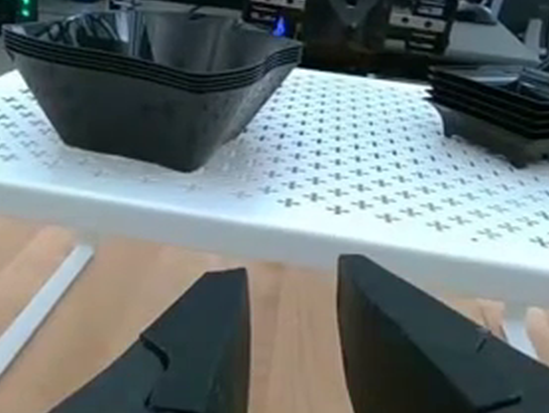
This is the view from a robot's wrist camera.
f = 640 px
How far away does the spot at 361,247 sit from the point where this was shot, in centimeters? The camera is 23.3 centimeters from the spot at 361,247.
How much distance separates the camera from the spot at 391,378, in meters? Depth: 0.082 meters.
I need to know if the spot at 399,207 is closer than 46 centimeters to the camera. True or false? True
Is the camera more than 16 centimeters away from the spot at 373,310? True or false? False
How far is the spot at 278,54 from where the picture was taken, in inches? I'd estimate 10.8 inches.
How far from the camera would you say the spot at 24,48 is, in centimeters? Maybe 25.9 centimeters.
